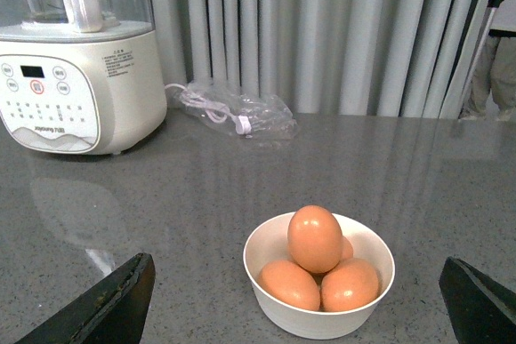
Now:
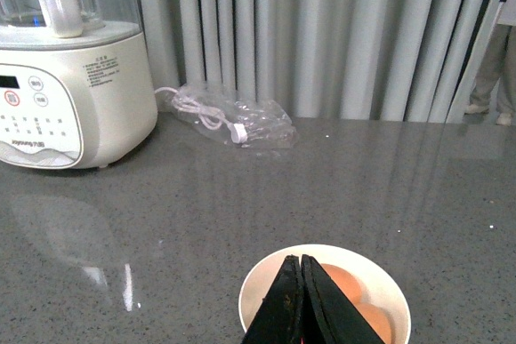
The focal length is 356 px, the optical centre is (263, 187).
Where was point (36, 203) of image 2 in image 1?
[56, 183]
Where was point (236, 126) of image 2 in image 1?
[240, 118]
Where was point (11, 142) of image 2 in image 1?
[34, 128]
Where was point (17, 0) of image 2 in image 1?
[43, 0]
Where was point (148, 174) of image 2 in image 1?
[158, 160]
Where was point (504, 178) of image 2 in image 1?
[492, 165]
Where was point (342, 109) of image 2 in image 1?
[341, 106]
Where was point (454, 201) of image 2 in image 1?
[443, 184]
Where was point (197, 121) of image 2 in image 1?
[203, 114]
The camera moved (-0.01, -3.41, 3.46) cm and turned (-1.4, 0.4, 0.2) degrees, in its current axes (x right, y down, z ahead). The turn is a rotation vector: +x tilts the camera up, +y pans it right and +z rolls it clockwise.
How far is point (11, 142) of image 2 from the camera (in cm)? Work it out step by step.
In image 1: (34, 128)
Lens distortion: small
Without the rotation = (34, 128) rotated by (1.4, -0.4, -0.2) degrees = (29, 120)
Parallax in y = 120 - 142 = -22 px
Pixels from centre = 120 - 187 = -67 px
Depth = (focal length * move down - pixels from centre * move ahead) / parallax = (356 * (-3.41) - (-67) * 3.46) / (-22) = (-1213.96 - (-231.82)) / (-22) = -982.14 / (-22) = 44.6 cm
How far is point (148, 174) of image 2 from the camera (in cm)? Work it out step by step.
In image 1: (158, 160)
Lens distortion: small
Without the rotation = (158, 160) rotated by (1.4, -0.4, -0.2) degrees = (155, 152)
Parallax in y = 152 - 174 = -22 px
Pixels from centre = 152 - 187 = -35 px
Depth = (focal length * move down - pixels from centre * move ahead) / parallax = (356 * (-3.41) - (-35) * 3.46) / (-22) = (-1213.96 - (-121.1)) / (-22) = -1092.86 / (-22) = 49.7 cm
